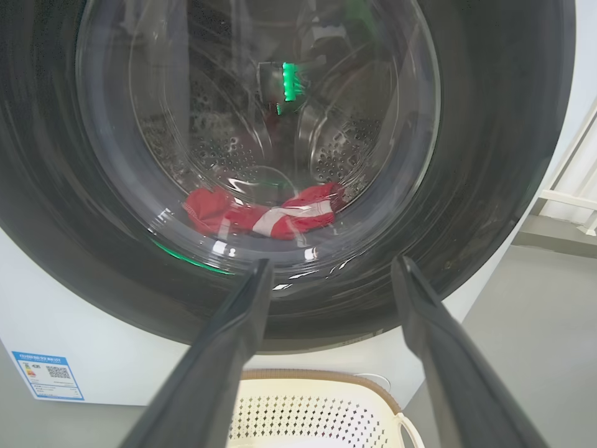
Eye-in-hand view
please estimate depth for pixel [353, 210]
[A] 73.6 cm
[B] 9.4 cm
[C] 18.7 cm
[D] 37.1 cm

D

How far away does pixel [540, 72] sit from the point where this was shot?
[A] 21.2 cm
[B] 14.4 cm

A

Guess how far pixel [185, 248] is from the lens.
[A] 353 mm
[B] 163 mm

A

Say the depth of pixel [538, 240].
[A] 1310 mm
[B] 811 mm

A

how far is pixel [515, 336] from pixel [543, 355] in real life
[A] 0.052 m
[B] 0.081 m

B

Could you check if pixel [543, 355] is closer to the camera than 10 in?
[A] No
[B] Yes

A

